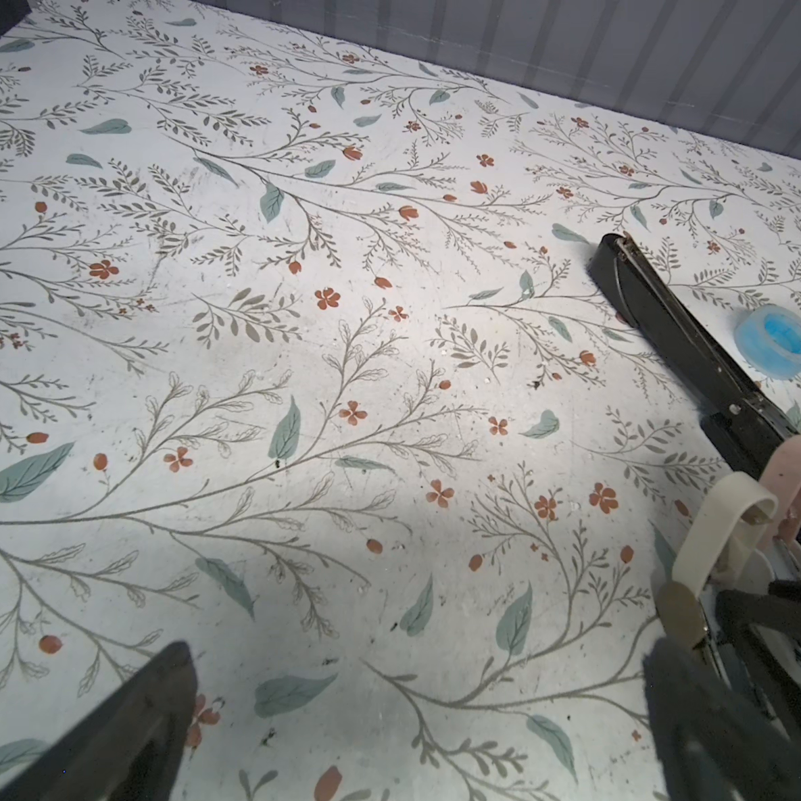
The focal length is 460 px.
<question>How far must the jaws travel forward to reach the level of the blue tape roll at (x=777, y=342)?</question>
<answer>Around 10.4 in forward.</answer>
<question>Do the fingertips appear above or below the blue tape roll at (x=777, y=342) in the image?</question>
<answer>The fingertips appear below the blue tape roll at (x=777, y=342) in the image.</answer>
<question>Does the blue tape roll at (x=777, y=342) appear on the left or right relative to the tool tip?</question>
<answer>Right for the blue tape roll at (x=777, y=342).</answer>
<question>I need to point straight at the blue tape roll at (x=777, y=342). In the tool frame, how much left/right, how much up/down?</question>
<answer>You'd move 10.8 in right and 1.0 in down.</answer>
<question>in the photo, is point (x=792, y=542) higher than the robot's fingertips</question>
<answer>Yes.</answer>
